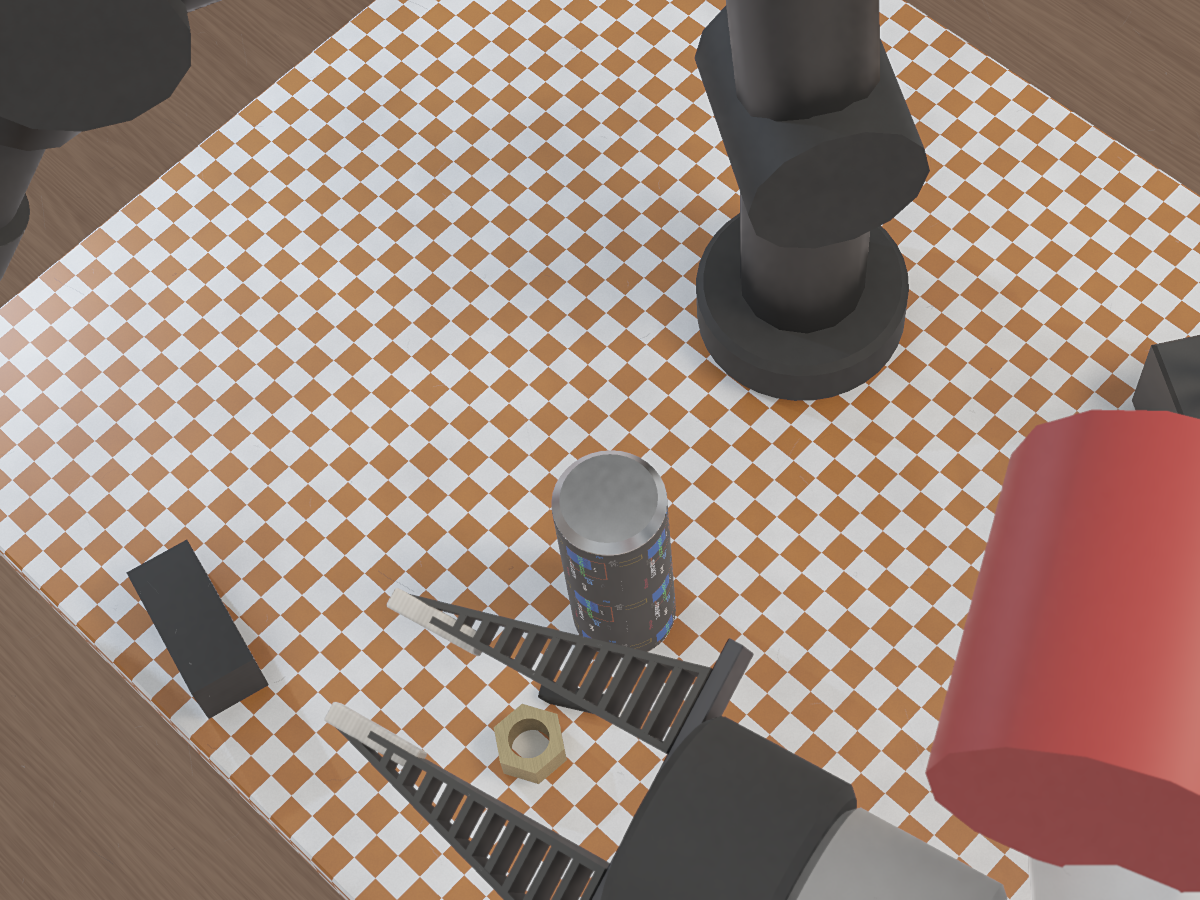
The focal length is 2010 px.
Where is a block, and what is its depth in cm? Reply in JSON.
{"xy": [197, 629], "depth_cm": 100.5}
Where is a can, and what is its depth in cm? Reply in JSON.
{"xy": [616, 549], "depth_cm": 90.5}
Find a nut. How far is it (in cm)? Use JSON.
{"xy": [520, 725], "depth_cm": 99.7}
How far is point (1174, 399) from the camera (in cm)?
100.1
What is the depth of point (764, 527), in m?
1.050
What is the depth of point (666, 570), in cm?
95.9
